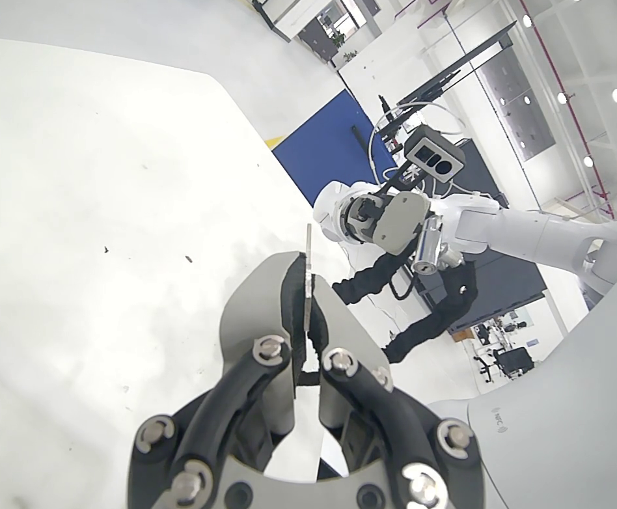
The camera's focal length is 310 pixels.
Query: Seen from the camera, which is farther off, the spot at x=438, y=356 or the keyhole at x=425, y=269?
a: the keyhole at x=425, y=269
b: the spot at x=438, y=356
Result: b
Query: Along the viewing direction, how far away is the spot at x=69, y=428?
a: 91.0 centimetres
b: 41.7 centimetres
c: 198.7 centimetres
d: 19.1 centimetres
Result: d
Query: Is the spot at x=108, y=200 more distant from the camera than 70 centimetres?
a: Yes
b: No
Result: b
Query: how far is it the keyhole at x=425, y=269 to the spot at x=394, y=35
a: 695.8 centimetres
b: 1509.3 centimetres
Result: a
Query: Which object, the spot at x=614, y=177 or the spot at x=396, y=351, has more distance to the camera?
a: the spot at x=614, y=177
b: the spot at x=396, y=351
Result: a
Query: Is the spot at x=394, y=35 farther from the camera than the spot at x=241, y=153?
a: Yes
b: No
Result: a
